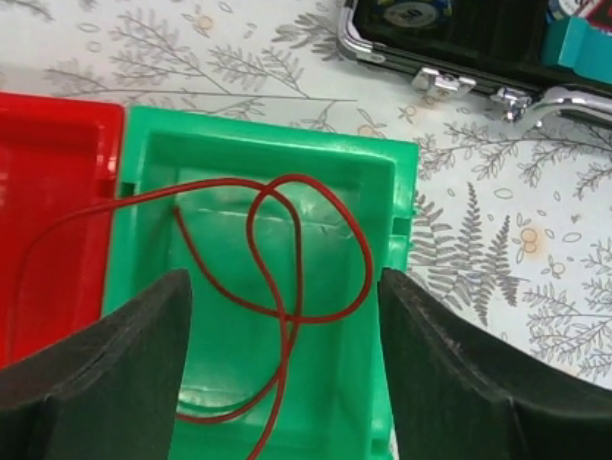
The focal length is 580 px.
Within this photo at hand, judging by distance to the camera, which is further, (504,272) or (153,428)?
(504,272)

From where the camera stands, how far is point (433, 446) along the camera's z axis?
96mm

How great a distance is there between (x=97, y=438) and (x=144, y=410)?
2.4 cm

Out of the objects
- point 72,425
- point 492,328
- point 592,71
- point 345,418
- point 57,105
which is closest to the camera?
point 72,425

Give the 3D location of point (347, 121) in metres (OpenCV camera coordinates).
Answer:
(0.022, -0.060, 0.317)

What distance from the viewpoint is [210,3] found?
31.4cm

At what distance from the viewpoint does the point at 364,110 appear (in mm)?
317

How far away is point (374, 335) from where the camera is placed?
0.769ft

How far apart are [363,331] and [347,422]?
0.159 ft

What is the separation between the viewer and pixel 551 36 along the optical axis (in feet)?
0.97

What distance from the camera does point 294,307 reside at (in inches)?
12.12

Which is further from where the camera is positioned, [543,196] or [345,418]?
[543,196]

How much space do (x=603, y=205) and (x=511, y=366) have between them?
277 millimetres

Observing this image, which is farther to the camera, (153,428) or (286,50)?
(286,50)

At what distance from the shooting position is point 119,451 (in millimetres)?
89

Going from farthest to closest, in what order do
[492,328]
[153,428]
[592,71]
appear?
[492,328] > [592,71] > [153,428]

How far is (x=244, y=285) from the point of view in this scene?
0.31 m

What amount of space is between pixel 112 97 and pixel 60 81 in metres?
0.03

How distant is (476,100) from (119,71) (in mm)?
198

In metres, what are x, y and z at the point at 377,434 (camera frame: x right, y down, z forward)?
(0.029, 0.081, 0.233)

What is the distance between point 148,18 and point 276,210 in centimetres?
12.8

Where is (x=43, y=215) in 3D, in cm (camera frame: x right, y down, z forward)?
(-14.0, -0.8, 30.3)

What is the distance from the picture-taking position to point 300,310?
1.006ft
